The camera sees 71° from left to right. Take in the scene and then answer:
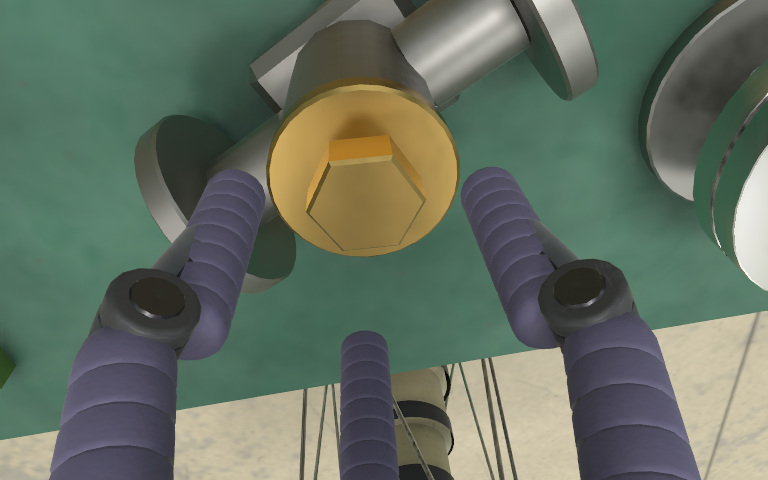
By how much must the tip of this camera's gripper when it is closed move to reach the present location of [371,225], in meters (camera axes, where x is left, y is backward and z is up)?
(-0.001, -0.031, 0.013)

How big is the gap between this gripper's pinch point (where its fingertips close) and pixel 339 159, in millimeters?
38

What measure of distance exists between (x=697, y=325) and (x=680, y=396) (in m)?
0.323

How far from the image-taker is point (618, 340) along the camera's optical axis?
0.248 ft

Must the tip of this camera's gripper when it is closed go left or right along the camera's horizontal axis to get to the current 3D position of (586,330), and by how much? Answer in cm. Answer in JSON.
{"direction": "right", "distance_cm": 3.5}

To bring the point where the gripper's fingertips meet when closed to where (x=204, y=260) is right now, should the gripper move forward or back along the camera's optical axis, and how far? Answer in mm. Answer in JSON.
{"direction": "back", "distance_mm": 36}

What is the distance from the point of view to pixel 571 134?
0.284 metres

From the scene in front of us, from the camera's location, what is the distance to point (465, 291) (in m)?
0.343

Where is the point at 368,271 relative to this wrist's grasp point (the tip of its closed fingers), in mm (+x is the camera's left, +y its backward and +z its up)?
(5, -199, -11)

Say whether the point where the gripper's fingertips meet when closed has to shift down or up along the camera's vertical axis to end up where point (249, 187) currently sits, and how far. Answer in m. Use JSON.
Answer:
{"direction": "up", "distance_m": 0.020}

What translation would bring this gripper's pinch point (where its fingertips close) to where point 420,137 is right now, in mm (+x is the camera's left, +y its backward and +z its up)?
(-16, -33, 40)

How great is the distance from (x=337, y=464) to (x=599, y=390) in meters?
1.906

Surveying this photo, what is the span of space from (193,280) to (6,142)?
0.244 metres

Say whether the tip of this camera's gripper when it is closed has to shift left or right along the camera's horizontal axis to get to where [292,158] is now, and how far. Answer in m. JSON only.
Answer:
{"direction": "left", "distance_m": 0.024}

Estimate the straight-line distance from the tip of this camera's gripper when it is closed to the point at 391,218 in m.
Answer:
0.034

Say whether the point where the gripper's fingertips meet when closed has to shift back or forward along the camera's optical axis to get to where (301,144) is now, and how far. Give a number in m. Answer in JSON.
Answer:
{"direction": "forward", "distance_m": 0.032}

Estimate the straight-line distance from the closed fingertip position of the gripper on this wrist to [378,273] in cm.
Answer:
20.1

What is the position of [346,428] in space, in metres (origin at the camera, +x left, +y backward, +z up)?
(0.009, -0.130, -0.046)

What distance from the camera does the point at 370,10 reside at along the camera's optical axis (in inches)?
8.81

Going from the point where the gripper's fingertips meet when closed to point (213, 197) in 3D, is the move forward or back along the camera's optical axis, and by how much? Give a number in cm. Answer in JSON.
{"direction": "back", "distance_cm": 1.9}
